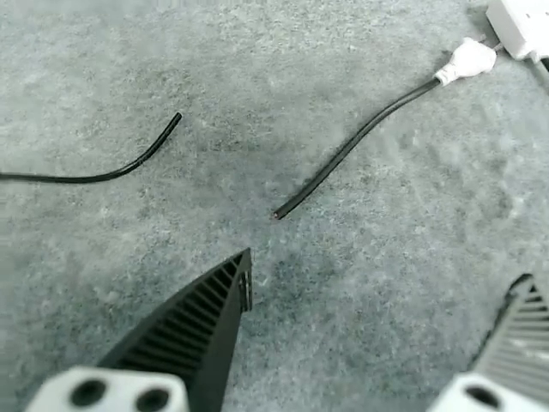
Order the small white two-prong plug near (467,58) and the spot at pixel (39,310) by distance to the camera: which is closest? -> spot at pixel (39,310)
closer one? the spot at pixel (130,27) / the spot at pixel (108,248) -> spot at pixel (108,248)
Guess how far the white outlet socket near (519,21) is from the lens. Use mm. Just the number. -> 238
